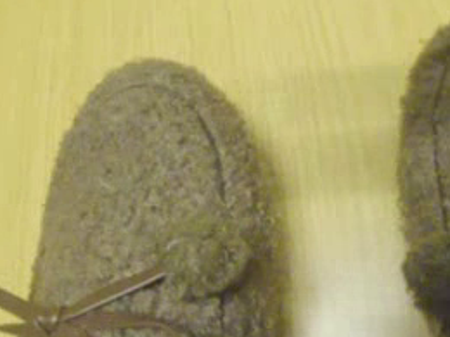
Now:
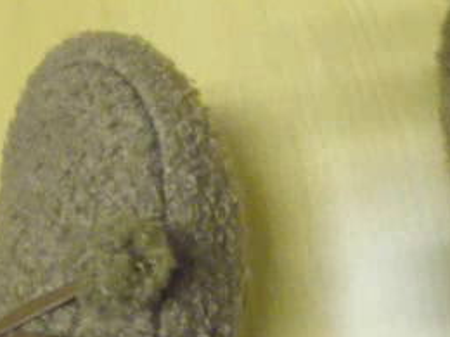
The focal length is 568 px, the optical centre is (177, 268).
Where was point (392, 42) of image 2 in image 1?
[360, 89]
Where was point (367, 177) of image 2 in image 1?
[311, 227]
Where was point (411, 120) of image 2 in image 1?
[368, 173]
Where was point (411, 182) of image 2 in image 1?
[356, 237]
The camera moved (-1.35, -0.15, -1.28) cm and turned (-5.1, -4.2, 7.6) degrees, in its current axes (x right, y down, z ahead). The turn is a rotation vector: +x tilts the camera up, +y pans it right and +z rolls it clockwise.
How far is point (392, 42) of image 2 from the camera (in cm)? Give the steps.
In image 1: (360, 89)
Lens distortion: too large to triangulate
Estimated depth ≈ 19.4 cm
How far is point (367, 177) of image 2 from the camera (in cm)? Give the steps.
In image 1: (311, 227)
Lens distortion: too large to triangulate
Estimated depth ≈ 19.7 cm
